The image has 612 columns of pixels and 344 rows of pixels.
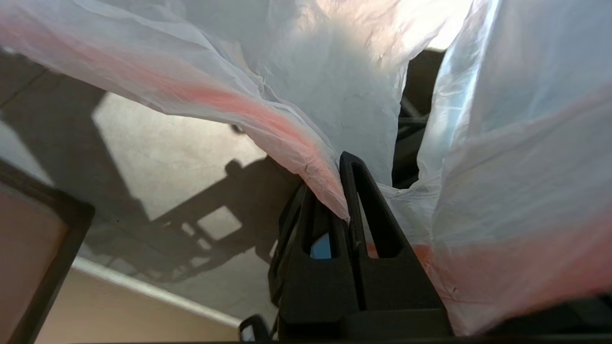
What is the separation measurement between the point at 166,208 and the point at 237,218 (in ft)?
0.436

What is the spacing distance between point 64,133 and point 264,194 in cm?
32.9

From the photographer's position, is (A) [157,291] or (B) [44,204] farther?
(A) [157,291]

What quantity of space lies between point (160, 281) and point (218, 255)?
0.160 meters

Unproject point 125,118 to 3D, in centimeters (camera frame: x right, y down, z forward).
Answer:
(-27.0, -8.0, 47.6)

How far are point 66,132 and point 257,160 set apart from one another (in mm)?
287

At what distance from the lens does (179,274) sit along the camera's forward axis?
72.0cm

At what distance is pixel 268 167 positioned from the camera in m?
0.574

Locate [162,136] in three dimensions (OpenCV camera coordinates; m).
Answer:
(-0.228, -0.056, 0.503)

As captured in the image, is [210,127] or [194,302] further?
[194,302]

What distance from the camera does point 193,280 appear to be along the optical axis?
742mm

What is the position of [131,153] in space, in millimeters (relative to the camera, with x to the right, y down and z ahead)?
(-281, -30, 512)

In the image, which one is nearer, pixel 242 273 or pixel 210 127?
pixel 210 127

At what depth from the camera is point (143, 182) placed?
0.551 m

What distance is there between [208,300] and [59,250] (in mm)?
404

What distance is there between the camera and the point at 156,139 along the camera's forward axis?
1.654ft

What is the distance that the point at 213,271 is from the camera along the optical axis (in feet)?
2.394

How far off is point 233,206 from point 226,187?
0.161 feet

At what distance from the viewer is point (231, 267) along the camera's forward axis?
2.403 ft

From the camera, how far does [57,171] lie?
51.0cm

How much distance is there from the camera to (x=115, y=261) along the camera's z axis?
663 millimetres
